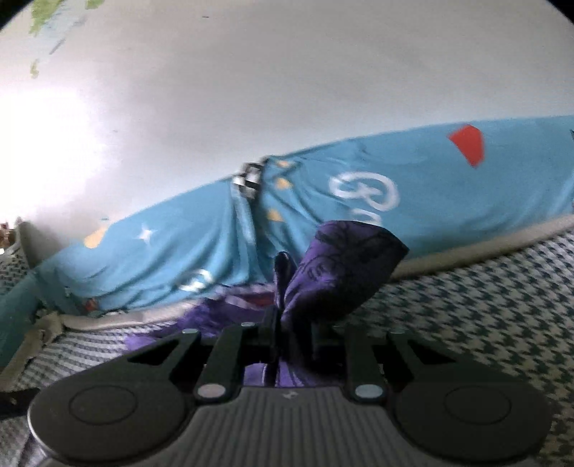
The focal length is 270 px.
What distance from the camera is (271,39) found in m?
0.333

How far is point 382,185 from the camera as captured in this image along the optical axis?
0.331 metres

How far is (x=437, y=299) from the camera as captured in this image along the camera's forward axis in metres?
0.270

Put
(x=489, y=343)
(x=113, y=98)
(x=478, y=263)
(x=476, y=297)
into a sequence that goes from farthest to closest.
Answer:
(x=113, y=98), (x=478, y=263), (x=476, y=297), (x=489, y=343)

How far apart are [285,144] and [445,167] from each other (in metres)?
0.249

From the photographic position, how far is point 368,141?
341 millimetres

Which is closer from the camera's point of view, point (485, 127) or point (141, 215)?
point (485, 127)

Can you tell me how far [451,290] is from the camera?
270 millimetres

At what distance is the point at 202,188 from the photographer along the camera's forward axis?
40.1 cm

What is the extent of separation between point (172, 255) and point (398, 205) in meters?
0.351

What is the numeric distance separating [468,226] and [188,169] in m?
0.467

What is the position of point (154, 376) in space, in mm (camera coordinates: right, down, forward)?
(-36, 34, 59)

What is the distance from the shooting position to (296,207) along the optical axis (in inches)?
14.07

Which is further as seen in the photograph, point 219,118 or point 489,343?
point 219,118

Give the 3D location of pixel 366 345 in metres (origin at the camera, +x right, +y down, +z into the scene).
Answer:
(0.025, 0.031, 0.080)

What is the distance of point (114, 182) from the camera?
468 mm

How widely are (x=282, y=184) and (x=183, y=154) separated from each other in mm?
214

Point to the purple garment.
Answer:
(340, 266)
